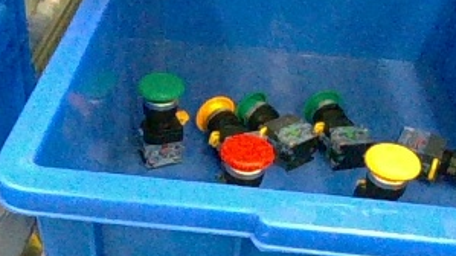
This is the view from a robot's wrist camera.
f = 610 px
Query: The yellow button near x=392, y=162 is where the red button near x=247, y=153 has to end up. Which way does it move, left or right?
1: right
2: left
Result: 1
Query: Is a finger opening of 4 inches wide enough for the red button near x=247, y=153?
1: No
2: Yes
Result: 2
